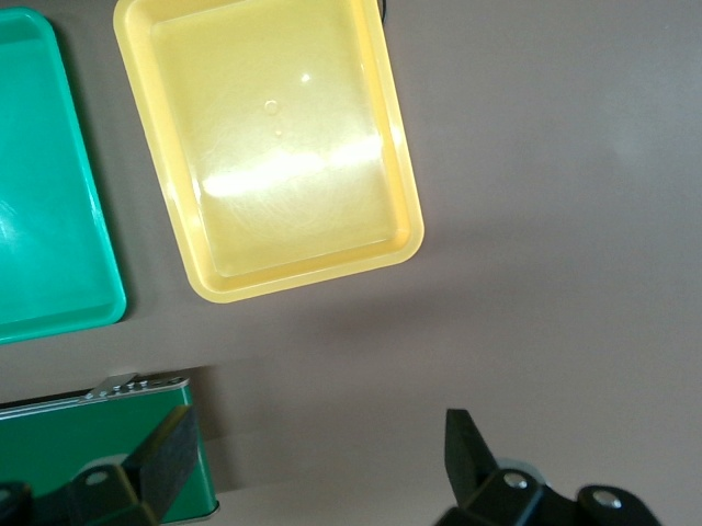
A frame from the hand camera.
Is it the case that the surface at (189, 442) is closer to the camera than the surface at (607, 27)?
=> Yes
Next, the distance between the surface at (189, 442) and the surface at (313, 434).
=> 41.3 cm
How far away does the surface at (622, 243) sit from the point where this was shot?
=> 50.1 cm
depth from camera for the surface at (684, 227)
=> 50.0 cm
